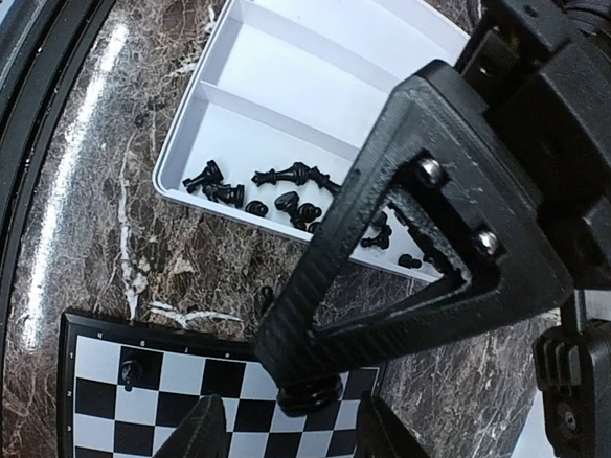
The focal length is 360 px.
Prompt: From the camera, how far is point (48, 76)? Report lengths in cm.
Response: 20.5

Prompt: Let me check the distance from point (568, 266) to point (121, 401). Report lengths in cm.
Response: 27.3

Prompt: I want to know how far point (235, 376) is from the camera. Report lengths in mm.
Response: 254

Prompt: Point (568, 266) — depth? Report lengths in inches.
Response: 2.7

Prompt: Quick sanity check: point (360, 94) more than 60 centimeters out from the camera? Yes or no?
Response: No.

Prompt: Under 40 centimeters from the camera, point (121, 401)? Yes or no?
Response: Yes.

